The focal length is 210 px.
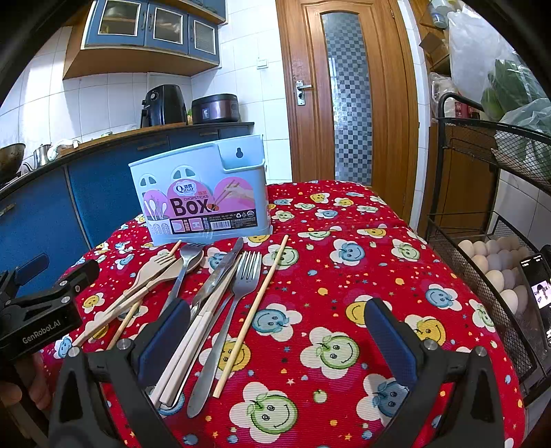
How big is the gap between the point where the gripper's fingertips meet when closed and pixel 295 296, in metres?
0.05

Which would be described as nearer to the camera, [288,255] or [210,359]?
[210,359]

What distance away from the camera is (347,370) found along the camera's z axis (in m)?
0.11

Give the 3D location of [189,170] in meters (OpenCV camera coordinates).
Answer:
(-0.104, -0.084, 0.230)

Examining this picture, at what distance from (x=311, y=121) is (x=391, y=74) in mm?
649

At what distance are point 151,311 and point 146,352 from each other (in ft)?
0.44

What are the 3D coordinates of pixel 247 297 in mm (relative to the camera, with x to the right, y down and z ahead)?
(-26, 53, 186)

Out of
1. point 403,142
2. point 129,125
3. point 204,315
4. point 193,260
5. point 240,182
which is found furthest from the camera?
point 403,142

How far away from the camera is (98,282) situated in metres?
0.21

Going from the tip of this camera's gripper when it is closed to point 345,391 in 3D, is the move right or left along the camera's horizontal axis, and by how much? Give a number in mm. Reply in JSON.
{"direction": "right", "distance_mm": 40}

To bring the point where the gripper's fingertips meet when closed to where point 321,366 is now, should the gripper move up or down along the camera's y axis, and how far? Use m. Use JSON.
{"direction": "down", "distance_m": 0.045}

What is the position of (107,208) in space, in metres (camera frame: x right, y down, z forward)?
(-0.556, -0.102, 0.529)

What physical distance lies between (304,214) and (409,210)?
1.26 metres

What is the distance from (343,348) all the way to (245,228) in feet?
0.63

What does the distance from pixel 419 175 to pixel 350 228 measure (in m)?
1.24

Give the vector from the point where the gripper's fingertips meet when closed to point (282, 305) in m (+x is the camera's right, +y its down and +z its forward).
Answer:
(0.004, 0.019, 0.042)

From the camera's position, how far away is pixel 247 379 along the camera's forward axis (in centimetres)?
11.3

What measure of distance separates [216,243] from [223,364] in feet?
0.53

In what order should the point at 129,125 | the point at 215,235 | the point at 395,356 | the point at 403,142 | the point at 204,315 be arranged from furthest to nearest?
1. the point at 403,142
2. the point at 129,125
3. the point at 215,235
4. the point at 204,315
5. the point at 395,356

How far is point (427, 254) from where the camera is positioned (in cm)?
21.0

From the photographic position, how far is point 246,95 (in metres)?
1.25

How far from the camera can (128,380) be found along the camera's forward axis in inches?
1.72

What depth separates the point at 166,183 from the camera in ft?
0.78

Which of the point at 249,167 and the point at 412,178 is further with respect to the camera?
the point at 412,178

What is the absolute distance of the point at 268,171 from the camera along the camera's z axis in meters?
1.49

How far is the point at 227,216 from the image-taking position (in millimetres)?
262

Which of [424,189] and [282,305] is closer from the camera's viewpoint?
[282,305]
